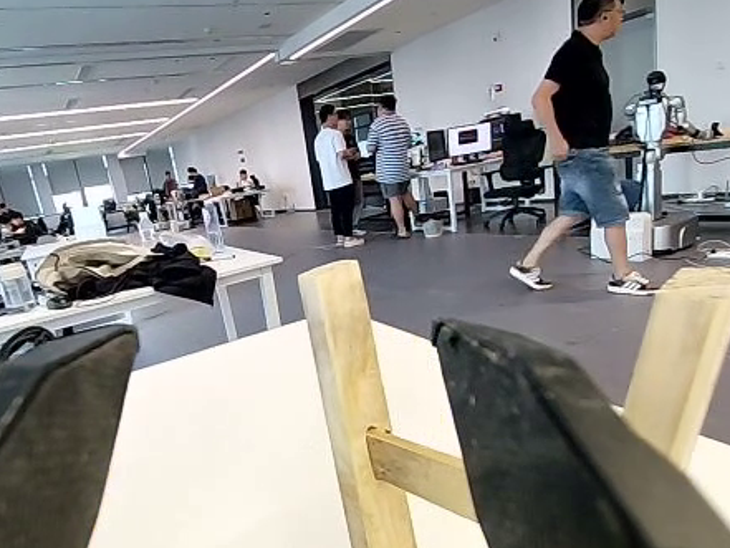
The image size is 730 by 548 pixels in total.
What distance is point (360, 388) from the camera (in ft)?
0.700

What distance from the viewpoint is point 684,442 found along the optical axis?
6.00 inches

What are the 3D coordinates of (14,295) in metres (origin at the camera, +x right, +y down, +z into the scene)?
(-0.930, 0.056, 1.227)

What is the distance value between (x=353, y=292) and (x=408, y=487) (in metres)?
0.083

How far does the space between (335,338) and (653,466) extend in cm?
15.2

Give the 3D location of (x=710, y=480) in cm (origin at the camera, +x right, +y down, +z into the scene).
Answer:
(24.3, 14.7, 38.8)

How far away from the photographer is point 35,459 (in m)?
0.060

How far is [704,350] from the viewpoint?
14.7 centimetres

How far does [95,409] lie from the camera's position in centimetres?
7.5

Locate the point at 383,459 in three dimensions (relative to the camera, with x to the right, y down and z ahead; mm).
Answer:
(7, 78, 212)

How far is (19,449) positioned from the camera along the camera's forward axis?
5.7cm

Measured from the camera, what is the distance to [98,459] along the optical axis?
0.077 metres

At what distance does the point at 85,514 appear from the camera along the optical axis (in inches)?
2.85

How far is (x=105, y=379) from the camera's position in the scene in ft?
0.258
